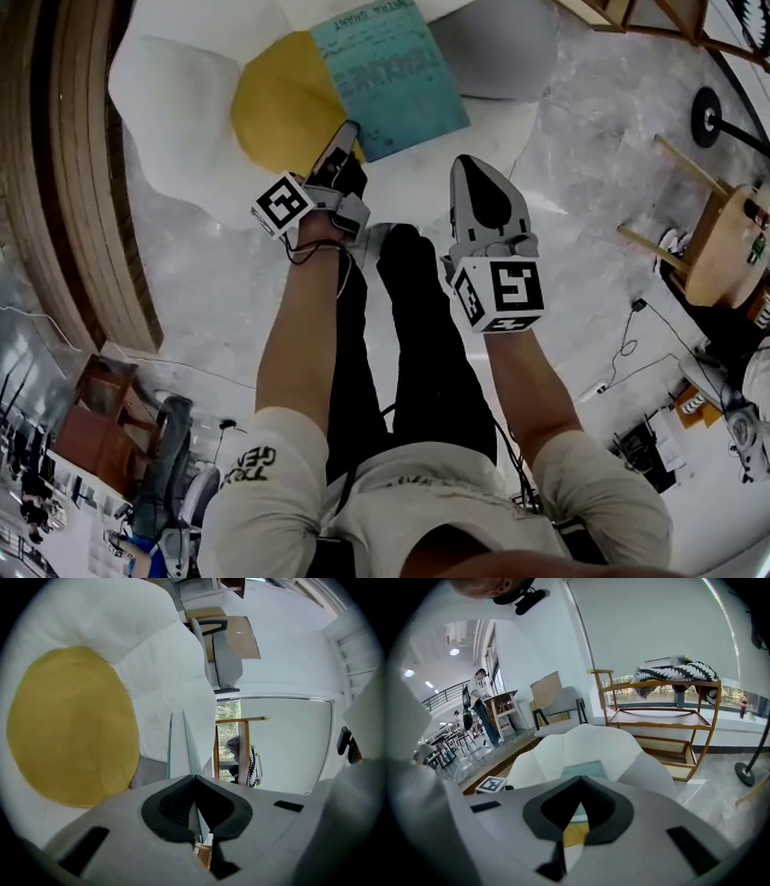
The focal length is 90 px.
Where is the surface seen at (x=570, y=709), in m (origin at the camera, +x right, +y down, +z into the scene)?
(-0.108, -0.261, 1.046)

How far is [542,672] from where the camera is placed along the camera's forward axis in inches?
43.94

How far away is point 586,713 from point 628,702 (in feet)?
1.824

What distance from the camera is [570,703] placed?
1.007 meters

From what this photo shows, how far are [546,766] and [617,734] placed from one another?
48.4 cm

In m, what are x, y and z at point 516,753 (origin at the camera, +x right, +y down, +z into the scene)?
(-0.900, 0.318, 1.120)

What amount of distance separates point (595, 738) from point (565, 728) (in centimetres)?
28.9

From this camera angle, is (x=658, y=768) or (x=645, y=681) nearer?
(x=658, y=768)

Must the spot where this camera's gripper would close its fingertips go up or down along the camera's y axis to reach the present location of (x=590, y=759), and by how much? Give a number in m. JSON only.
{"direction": "down", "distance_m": 0.109}

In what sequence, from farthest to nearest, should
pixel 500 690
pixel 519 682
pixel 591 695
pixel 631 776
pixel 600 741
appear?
pixel 500 690 > pixel 519 682 > pixel 591 695 > pixel 600 741 > pixel 631 776

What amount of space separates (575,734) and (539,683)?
1120 mm

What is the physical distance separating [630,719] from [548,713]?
2.784ft

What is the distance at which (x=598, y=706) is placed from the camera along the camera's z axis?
3.648 ft

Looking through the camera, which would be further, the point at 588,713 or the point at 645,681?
the point at 588,713

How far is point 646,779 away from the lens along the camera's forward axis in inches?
11.30

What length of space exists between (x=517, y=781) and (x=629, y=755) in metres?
0.656

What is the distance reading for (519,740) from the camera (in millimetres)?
1425

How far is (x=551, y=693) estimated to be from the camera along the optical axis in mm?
1175

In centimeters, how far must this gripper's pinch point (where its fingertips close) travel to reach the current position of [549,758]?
52.1

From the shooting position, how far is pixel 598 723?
1042 mm

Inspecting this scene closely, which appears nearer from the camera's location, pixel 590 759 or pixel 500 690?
pixel 590 759

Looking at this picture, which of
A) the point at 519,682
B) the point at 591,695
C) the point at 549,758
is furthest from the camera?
the point at 519,682

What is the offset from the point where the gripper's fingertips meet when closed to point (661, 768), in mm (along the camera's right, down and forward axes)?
(335, 95, 171)

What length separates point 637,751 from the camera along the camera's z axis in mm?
386

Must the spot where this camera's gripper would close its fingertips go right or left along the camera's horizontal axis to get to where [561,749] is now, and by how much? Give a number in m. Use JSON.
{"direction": "left", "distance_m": 0.113}

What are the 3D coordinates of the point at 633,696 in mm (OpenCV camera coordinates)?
(651, -428, 962)

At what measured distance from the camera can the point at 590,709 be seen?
1.008 metres
